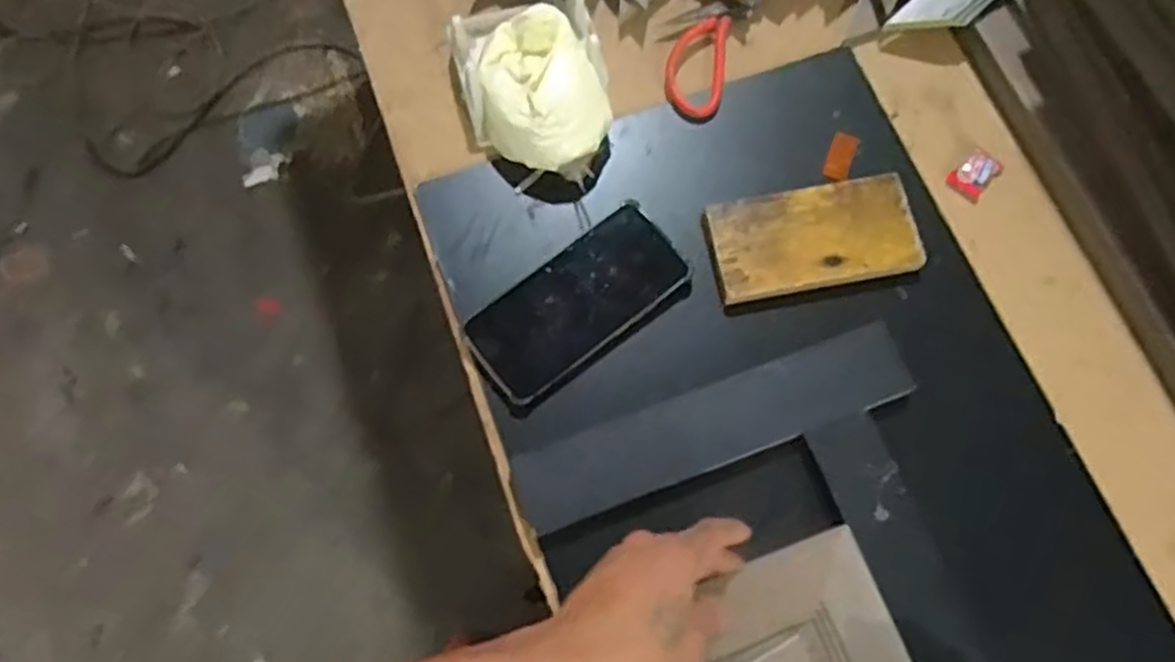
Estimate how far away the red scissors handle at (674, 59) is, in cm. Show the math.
Opposite edges: (708, 17), (696, 123)
Real size across the line of sight ≈ 8.6 cm
Size in the image = sqrt((708 - 696)^2 + (123 - 17)^2) = 107 px
Focal length ≈ 770 px
Depth = focal length * real size / size in the image = 770 * 8.6 / 107 = 61.9 cm
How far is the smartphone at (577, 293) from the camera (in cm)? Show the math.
Opposite edges: (484, 372), (664, 234)
Real size across the line of sight ≈ 16.5 cm
Size in the image = sqrt((664 - 484)^2 + (372 - 234)^2) = 227 px
Depth = focal length * real size / size in the image = 770 * 16.5 / 227 = 56.0 cm
